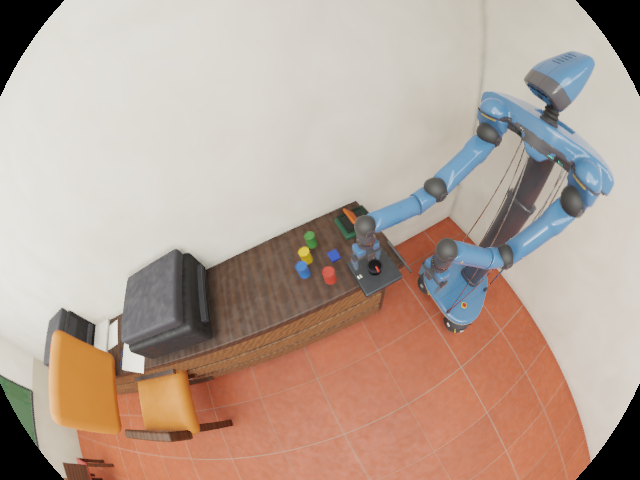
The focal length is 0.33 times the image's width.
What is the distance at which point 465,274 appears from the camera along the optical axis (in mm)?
1300

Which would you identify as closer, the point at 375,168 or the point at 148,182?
the point at 148,182

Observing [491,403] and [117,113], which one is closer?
[117,113]

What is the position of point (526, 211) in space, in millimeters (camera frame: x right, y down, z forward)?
(973, -134, 650)

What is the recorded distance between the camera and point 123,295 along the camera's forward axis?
0.99 meters

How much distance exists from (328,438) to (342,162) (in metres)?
1.84

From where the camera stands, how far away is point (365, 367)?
4.433ft

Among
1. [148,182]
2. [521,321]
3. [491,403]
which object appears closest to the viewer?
[148,182]

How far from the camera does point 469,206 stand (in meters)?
1.65

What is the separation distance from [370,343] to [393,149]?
136.8 cm

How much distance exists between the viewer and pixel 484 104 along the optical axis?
0.50 m

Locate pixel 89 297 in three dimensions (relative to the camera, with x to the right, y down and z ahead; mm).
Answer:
(-1690, 422, 834)

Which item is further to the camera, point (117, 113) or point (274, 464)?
point (274, 464)

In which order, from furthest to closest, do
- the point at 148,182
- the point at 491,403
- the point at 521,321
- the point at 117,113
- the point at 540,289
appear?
1. the point at 521,321
2. the point at 540,289
3. the point at 491,403
4. the point at 148,182
5. the point at 117,113

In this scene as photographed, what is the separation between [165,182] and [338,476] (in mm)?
2117

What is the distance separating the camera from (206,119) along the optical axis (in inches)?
25.00

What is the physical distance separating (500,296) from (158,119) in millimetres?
2581

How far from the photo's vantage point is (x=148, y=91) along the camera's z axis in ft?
1.45

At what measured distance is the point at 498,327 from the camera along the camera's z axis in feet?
4.03

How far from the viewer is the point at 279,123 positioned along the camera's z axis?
0.78 m

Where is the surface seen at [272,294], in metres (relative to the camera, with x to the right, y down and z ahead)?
(-0.235, 0.270, 1.006)

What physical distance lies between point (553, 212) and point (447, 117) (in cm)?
96.9

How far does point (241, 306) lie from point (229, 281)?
0.18 meters
